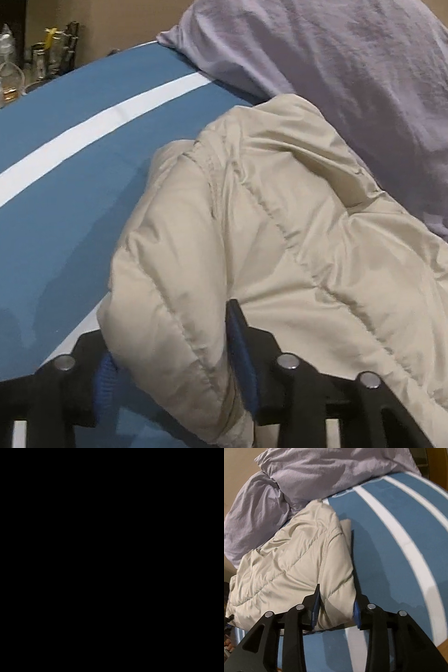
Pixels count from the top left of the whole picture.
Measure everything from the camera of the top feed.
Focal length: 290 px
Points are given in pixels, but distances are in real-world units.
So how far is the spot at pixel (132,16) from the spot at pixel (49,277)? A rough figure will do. Measured point to point, the spot at pixel (132,16) and the spot at pixel (49,277) are 69 centimeters apart.
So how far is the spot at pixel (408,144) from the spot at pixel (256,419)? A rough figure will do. Measured point to point, the spot at pixel (408,144) and the spot at pixel (256,419) are 42 centimeters apart.
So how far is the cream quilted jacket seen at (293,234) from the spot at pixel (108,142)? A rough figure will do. Measured point to point, the cream quilted jacket seen at (293,234) and the spot at pixel (108,142) are 18 centimeters apart.
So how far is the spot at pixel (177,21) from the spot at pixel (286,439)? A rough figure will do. Measured point to point, the spot at pixel (177,21) and the spot at pixel (286,439) are 71 centimeters apart.
